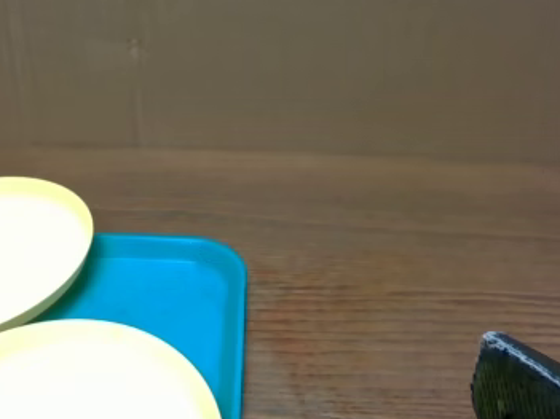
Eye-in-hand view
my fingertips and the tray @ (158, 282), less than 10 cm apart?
nope

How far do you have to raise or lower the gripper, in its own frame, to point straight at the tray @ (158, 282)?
down by 17.5 cm

